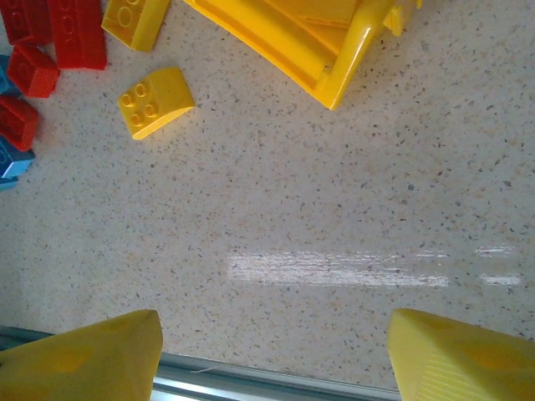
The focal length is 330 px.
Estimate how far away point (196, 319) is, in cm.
30.3
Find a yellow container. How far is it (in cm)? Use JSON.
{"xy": [309, 41], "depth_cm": 17.1}
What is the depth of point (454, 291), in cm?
20.8
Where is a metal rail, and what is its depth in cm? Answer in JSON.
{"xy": [276, 386], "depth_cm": 29.2}
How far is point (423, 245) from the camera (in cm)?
20.8
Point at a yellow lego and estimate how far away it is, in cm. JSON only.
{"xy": [155, 102], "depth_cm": 23.9}
